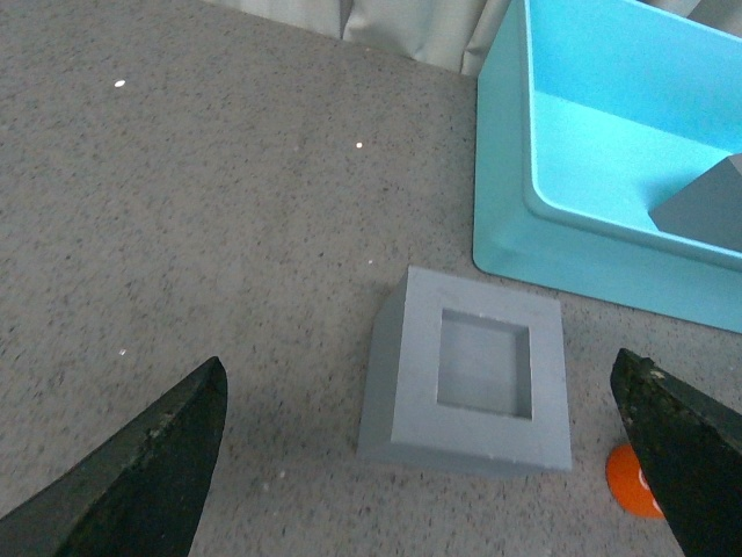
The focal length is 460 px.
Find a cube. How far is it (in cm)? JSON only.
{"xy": [465, 397], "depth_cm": 23.5}
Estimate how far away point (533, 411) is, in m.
0.226
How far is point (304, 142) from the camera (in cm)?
36.9
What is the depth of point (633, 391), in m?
0.094
